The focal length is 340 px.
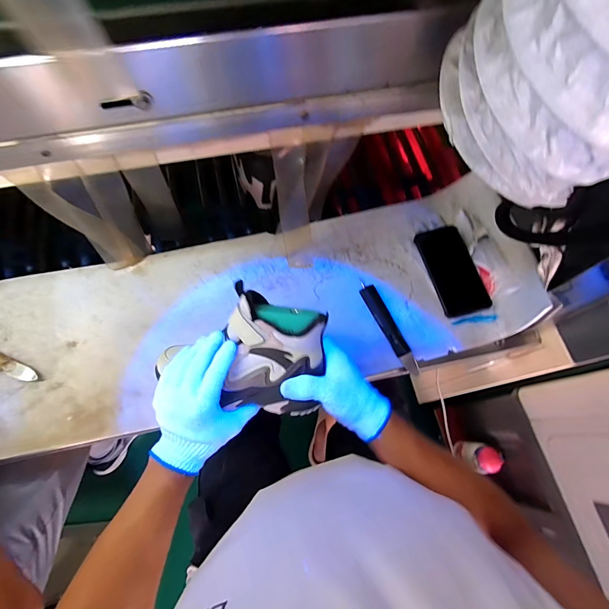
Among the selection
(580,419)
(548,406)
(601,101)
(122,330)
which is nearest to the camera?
(601,101)

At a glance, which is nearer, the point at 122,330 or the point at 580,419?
the point at 122,330

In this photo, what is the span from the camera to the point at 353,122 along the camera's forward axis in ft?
1.483

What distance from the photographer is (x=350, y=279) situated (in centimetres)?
60.1

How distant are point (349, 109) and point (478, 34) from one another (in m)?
0.161

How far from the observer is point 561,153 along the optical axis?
299 millimetres

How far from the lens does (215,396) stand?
0.417 metres

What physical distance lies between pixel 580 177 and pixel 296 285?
1.290ft

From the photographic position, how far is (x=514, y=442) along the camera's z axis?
0.841m

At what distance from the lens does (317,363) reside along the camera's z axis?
1.449ft

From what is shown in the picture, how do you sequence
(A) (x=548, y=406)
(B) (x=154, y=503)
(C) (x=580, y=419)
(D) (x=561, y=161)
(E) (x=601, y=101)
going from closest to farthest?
(E) (x=601, y=101)
(D) (x=561, y=161)
(B) (x=154, y=503)
(C) (x=580, y=419)
(A) (x=548, y=406)

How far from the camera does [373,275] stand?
608mm

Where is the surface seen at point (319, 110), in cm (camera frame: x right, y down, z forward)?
(1.7, -23.8, 42.5)

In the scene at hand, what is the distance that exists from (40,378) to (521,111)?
697 millimetres

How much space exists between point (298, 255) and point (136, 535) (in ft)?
1.514

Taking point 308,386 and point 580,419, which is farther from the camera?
point 580,419

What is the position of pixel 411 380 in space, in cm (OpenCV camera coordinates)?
(36.5, 26.2, 116.4)

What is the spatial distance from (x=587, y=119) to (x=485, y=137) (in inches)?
3.33

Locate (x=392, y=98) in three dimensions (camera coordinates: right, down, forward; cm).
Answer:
(10.7, -25.3, 43.0)

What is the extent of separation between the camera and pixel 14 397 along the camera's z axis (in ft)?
1.660

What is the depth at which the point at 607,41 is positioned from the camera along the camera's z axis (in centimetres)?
22.4

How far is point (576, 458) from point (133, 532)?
2.540ft

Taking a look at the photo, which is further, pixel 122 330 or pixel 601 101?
pixel 122 330
